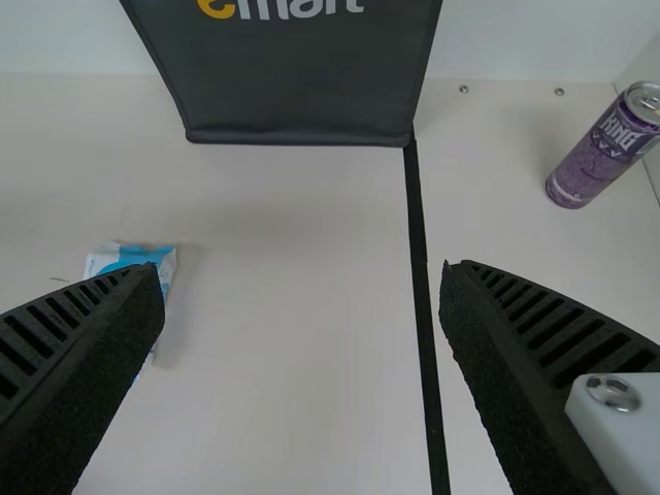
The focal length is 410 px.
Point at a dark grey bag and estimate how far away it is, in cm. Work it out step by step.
Pixel: (258, 71)
Edge pixels: (160, 73), (424, 73)
Apparent size = 424 - 160 = 264 px
Physical size ≈ 29.2 cm
Distance from the camera = focal length · physical size / apparent size = 410 · 29.2 / 264 = 45.3 cm
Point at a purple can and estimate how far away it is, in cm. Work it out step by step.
Pixel: (626, 131)
Edge pixels: (591, 128), (629, 166)
Apparent size = √((629 - 591)² + (166 - 128)²) = 54 px
Physical size ≈ 5.5 cm
Distance from the camera = focal length · physical size / apparent size = 410 · 5.5 / 54 = 41.8 cm
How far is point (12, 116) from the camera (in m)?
0.553
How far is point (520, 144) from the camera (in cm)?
54.7
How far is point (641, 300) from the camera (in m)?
0.454
